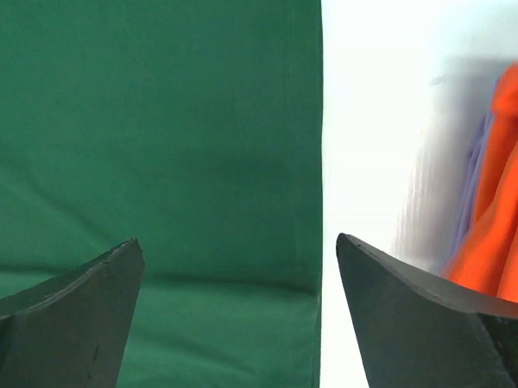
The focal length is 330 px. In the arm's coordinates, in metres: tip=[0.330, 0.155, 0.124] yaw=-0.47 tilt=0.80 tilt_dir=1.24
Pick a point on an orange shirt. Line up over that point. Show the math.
Orange shirt: pixel (484, 265)
Going straight down, the gripper lands at: (265, 214)
Gap right in the picture ≈ 0.125 m
Gap up in the picture ≈ -0.019 m
Picture right, in the arm's axes = (cos(yaw), sin(yaw)) = (cos(-0.47), sin(-0.47)) = (0.892, -0.453)
Picture up, in the arm's axes = (-sin(yaw), cos(yaw)) = (0.453, 0.892)
Move = gap right · picture right + gap up · picture up = 0.125 · (0.892, -0.453) + (-0.019) · (0.453, 0.892) = (0.103, -0.074) m
Target = tip + move = (0.330, 0.155) + (0.103, -0.074) = (0.433, 0.081) m
Distance to move = √(0.103² + (-0.074)²) = 0.127 m
Lined up before moving (within 0.02 m)? 0.127 ≥ 0.02, so no
